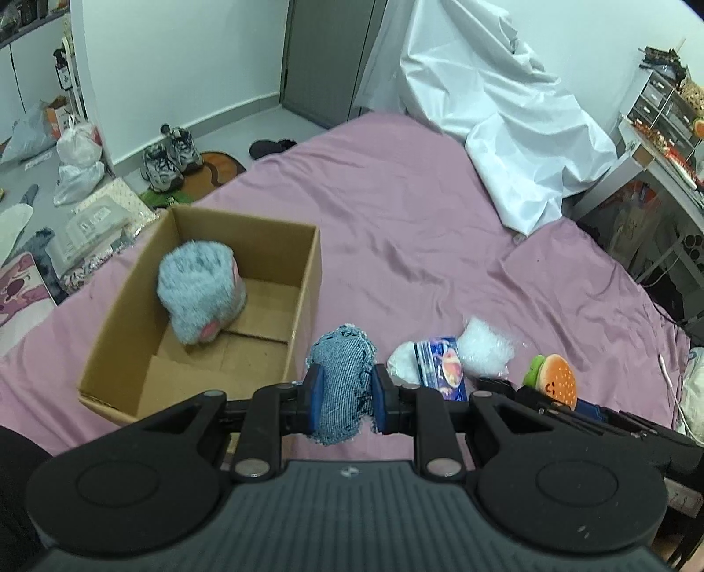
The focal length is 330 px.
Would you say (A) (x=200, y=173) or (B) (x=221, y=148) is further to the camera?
(B) (x=221, y=148)

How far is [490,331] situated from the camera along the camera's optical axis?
1.068 ft

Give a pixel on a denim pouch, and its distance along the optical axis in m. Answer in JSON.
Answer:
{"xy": [342, 384], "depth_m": 0.138}

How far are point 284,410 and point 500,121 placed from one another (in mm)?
729

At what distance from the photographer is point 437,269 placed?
0.39 metres

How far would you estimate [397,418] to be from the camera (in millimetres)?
98

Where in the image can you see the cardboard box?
(304, 281)

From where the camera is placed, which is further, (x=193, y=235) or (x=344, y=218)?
(x=344, y=218)

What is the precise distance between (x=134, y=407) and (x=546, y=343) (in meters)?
0.46

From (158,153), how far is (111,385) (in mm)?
1059

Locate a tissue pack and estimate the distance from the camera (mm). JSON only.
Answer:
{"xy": [442, 365], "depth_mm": 271}

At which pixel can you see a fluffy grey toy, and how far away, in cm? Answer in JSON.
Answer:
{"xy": [198, 290], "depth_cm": 25.6}

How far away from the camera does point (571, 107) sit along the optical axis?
1.736 feet

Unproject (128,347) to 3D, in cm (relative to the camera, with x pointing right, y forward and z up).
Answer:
(-18.9, 23.3, -4.6)

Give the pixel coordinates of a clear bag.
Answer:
(486, 347)

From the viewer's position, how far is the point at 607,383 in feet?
1.08

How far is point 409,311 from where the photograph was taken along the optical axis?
35.2 cm

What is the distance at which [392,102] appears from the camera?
70.5cm

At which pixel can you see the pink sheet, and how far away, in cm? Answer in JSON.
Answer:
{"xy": [396, 246], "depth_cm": 38.9}

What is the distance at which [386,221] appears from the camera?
0.42m

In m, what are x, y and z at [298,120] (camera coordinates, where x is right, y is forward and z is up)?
(-0.240, 1.410, 0.833)

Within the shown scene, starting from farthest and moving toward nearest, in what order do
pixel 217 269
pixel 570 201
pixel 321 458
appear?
1. pixel 570 201
2. pixel 217 269
3. pixel 321 458

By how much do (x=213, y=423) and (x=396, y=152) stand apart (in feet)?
1.78
